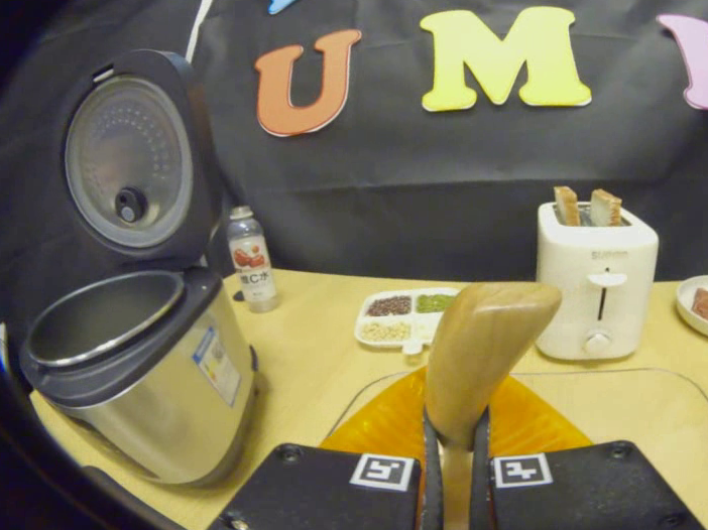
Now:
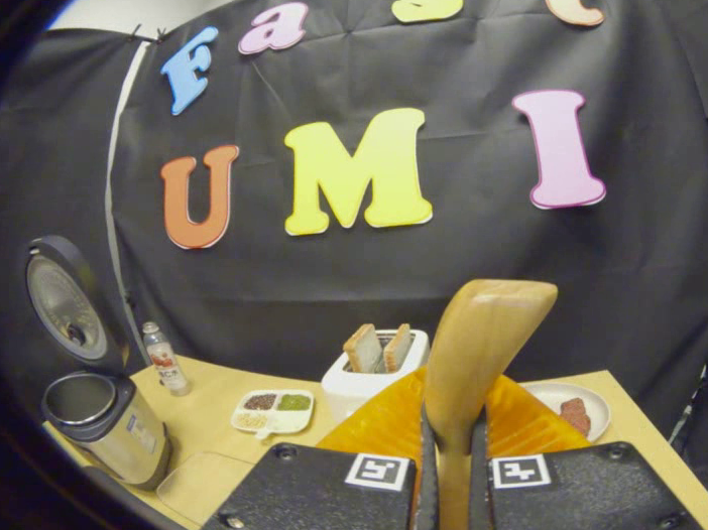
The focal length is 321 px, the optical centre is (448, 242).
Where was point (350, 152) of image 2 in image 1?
[499, 36]
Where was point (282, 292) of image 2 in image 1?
[413, 177]
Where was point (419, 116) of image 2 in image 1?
[569, 15]
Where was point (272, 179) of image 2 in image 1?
[405, 58]
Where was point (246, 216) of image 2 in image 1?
[370, 94]
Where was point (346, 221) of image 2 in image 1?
[498, 97]
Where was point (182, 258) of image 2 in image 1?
[276, 148]
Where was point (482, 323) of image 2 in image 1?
moved
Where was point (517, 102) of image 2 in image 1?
[661, 19]
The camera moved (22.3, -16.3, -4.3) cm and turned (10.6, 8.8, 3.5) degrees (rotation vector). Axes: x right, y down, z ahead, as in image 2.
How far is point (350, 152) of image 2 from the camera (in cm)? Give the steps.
Same point in image 1: (499, 36)
Lens distortion: too large to triangulate
Depth ~ 71.6 cm
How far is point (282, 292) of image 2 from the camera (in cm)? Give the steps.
Same point in image 1: (413, 177)
Lens distortion: too large to triangulate
Depth ~ 70.4 cm
